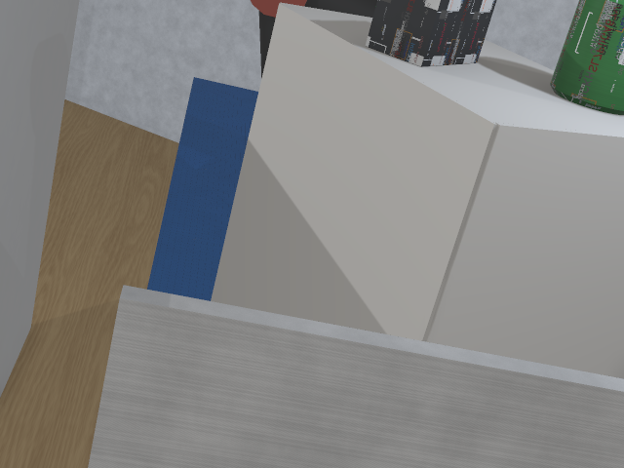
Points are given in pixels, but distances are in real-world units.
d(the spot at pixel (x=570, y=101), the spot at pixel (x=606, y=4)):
100 mm
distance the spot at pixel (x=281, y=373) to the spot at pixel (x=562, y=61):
478 mm
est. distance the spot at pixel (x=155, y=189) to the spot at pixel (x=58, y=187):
459 mm
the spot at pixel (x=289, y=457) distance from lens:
676 mm
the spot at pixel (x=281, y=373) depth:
647 mm
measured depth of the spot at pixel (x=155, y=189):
4253 mm
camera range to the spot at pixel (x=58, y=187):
3996 mm
